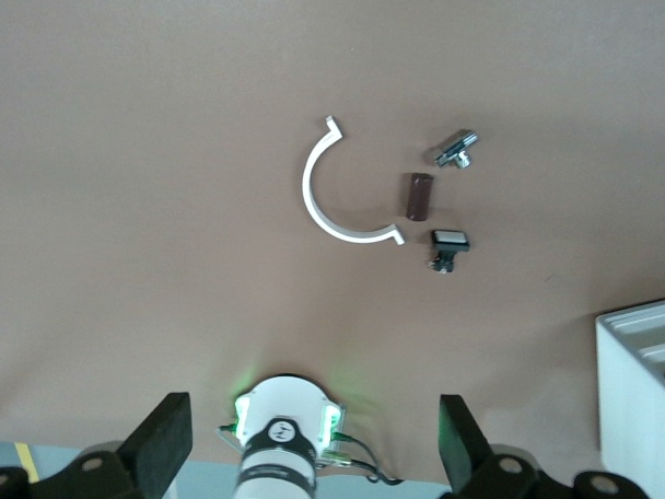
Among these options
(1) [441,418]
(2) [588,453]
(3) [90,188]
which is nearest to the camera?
(1) [441,418]

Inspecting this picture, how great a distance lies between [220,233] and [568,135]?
0.50 metres

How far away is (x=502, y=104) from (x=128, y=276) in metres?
0.60

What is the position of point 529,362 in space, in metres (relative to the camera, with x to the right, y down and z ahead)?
(0.341, 0.196, 0.717)

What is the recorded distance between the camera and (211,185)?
596mm

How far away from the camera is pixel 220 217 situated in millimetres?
617

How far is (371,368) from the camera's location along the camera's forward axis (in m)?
0.73

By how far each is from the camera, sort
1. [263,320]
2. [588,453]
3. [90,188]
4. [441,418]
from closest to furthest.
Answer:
[441,418] → [90,188] → [263,320] → [588,453]

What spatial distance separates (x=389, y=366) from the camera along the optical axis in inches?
28.69

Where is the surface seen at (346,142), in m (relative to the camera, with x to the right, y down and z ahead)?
(0.018, -0.141, 0.563)

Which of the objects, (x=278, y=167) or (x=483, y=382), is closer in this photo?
(x=278, y=167)

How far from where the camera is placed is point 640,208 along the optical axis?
0.59 meters

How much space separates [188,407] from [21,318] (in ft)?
2.37

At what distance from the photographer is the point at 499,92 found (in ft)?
1.74

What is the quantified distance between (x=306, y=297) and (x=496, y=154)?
346 mm

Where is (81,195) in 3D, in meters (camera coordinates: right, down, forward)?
(-0.357, -0.077, 0.609)

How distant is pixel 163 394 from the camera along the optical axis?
776 mm

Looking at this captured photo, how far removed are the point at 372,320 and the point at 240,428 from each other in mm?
294

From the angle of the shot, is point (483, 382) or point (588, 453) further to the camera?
point (588, 453)

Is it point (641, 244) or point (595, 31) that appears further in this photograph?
point (641, 244)

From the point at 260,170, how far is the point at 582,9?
17.10 inches

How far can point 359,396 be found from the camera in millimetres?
762

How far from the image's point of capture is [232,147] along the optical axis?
0.57 metres
